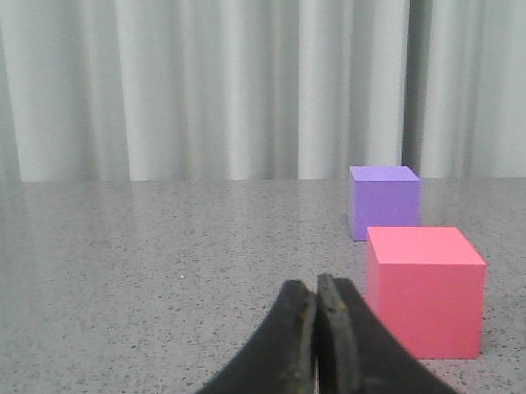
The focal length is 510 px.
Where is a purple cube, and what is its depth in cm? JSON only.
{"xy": [385, 202], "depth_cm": 47.9}
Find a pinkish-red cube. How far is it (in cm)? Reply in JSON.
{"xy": [425, 290], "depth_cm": 29.0}
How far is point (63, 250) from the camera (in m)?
0.465
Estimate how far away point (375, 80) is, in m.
0.705
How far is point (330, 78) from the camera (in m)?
0.699
